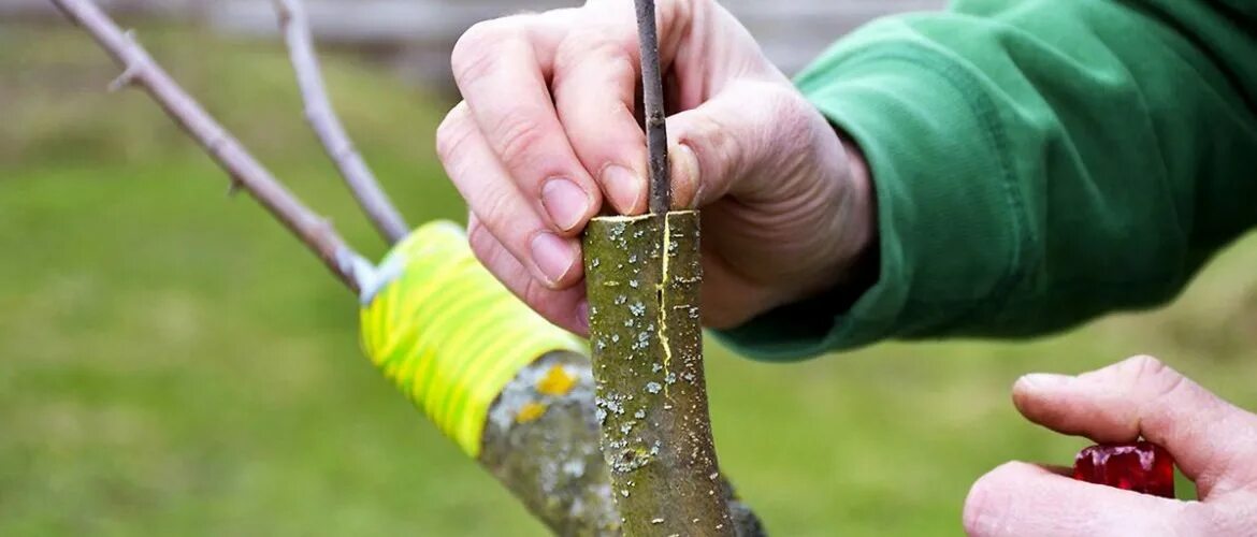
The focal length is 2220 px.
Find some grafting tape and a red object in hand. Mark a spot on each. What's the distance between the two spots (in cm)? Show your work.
Grafting tape: pixel (451, 332), depth ≈ 81.2 cm
Red object in hand: pixel (1128, 467), depth ≈ 68.3 cm
Gap in the image plane ≈ 22.1 cm
Depth gap = 81.2 - 68.3 = 12.9 cm
Total distance = √(gap in the image plane² + depth gap²) = √(22.1² + 12.9²) = 25.6 cm
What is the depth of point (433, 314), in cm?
81.7
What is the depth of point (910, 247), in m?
0.921
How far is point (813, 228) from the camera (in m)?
0.858
